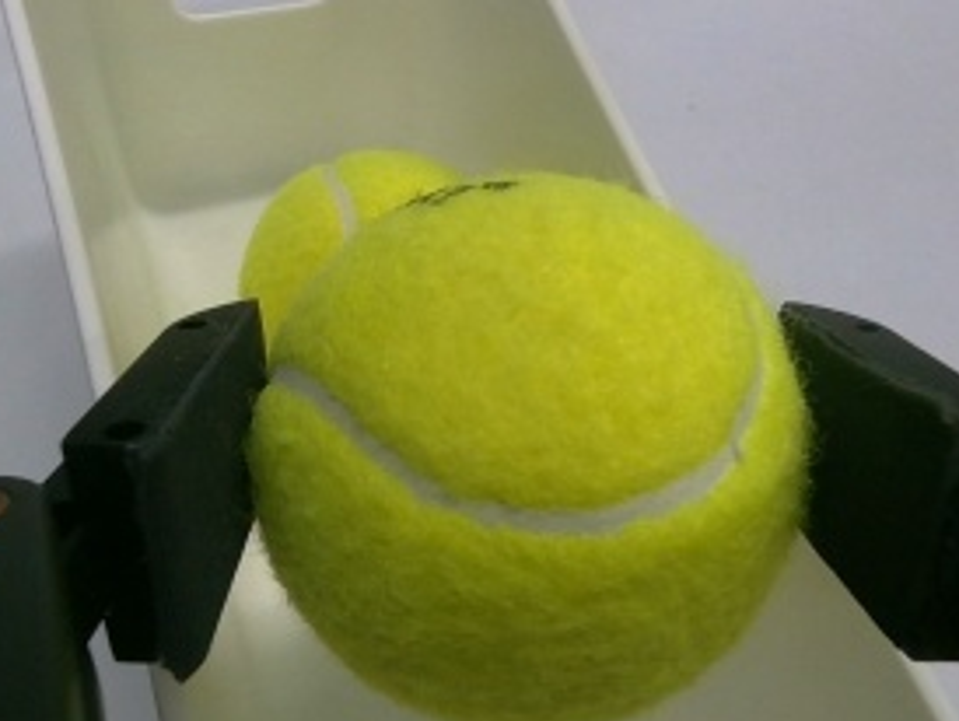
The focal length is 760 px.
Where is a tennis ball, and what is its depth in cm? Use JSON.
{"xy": [533, 421], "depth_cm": 6.2}
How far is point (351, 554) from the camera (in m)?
0.07
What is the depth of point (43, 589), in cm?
6.1
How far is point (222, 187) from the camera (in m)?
0.23
